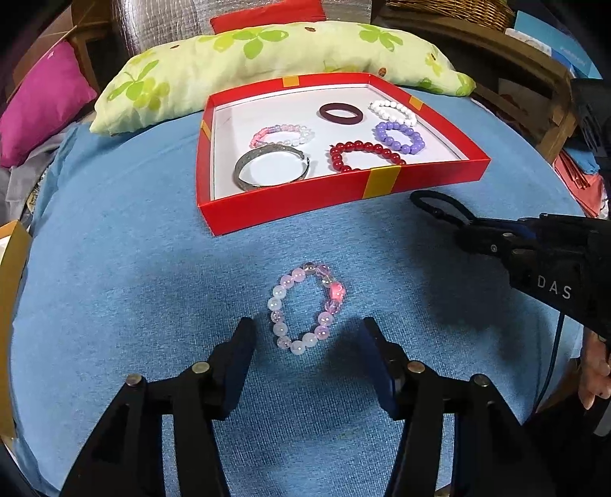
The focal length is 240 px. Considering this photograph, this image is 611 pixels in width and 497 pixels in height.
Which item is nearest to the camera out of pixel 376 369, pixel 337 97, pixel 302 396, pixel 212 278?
pixel 376 369

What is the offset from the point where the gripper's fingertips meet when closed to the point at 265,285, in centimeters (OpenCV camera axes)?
(-2.3, -2.1, 0.9)

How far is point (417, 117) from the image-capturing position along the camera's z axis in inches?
9.58

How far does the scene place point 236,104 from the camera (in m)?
0.282

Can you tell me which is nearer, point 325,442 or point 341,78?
point 325,442

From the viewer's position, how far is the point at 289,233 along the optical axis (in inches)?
6.20

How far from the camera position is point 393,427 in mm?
98

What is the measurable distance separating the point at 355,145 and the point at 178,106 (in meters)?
0.298

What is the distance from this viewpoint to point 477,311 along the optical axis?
0.124m

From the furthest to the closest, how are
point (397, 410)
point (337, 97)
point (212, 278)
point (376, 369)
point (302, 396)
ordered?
point (337, 97) → point (212, 278) → point (302, 396) → point (376, 369) → point (397, 410)

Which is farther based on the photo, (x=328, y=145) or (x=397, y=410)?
(x=328, y=145)

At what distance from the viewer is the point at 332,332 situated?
0.125 meters

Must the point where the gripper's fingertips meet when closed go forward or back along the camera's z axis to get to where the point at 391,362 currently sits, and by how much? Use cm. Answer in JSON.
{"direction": "back", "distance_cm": 5.0}

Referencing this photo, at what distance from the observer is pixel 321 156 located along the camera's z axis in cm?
19.5

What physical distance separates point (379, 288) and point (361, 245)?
0.031 meters

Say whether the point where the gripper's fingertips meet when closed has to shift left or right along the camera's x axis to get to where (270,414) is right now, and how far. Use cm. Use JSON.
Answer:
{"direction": "left", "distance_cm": 1.8}

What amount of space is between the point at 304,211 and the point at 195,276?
0.089 meters

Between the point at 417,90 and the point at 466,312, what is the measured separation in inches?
18.52

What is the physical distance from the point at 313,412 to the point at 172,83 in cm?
43.5

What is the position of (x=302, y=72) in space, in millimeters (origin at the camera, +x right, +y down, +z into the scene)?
(-5, -309, 290)

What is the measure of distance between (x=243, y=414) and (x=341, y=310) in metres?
0.081

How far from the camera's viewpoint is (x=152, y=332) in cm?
12.4

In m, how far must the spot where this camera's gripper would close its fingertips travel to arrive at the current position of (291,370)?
0.028

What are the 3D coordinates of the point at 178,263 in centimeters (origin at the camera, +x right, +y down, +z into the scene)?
(-9.0, 0.0, 14.9)

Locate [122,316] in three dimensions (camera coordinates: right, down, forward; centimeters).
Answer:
(-13.3, 3.9, 12.9)

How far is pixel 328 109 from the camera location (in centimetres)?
24.6
